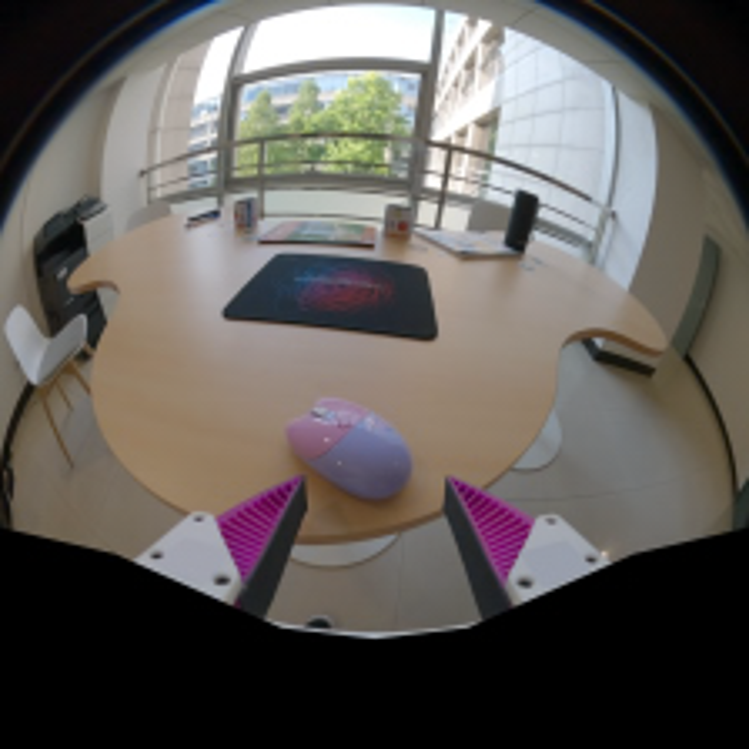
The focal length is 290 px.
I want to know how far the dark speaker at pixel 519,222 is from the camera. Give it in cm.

74.2 cm

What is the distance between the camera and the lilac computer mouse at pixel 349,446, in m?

0.200 m

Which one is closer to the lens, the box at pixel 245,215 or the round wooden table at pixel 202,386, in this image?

the round wooden table

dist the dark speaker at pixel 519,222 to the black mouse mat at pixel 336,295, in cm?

70.0 cm

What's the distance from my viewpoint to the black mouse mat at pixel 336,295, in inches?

16.6 in

